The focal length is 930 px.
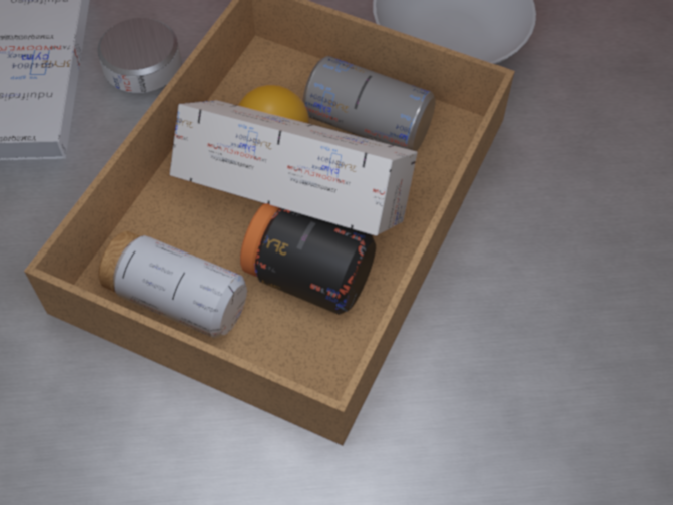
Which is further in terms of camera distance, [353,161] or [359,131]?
[359,131]

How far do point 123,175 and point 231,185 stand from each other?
0.12 metres

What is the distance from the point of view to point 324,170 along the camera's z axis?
79.6 centimetres

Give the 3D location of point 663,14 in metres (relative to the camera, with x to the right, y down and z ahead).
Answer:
(0.380, -0.277, 1.072)

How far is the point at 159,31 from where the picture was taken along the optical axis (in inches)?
39.57

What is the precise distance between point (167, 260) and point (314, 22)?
0.33 meters

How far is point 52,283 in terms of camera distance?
791mm

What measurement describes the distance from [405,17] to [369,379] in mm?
463

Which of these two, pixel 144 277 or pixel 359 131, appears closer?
pixel 144 277

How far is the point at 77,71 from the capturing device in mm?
1015

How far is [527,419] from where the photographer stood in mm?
804

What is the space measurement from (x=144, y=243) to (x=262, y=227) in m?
0.11

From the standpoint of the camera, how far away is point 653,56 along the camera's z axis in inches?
40.79

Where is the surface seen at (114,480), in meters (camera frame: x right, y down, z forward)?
(-0.184, 0.189, 0.776)

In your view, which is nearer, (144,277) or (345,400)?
(345,400)

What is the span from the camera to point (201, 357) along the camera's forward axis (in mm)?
772

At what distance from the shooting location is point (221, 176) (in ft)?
2.75

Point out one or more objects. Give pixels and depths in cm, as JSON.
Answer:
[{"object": "bowl", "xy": [463, 24], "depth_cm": 105.6}, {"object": "box", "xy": [293, 165], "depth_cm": 80.7}, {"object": "jar", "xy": [173, 284], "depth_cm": 80.7}, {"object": "can", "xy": [369, 104], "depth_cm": 91.5}]
